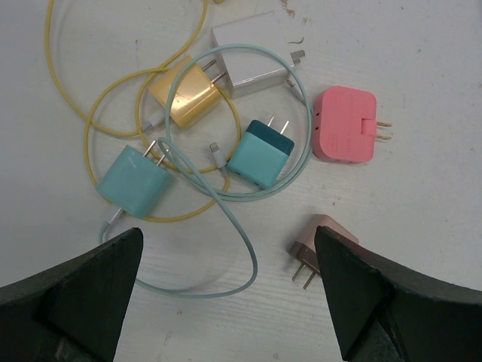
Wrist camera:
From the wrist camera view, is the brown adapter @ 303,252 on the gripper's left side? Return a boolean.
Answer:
False
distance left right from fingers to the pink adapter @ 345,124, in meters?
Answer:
Right: 0.096 meters
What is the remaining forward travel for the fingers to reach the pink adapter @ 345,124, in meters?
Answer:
Roughly 0.127 meters
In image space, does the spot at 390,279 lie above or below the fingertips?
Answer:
Below
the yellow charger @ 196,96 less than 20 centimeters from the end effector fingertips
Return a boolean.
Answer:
True
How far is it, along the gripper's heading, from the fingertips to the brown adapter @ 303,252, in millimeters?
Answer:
Roughly 35 millimeters
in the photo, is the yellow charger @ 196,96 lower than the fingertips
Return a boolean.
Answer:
False
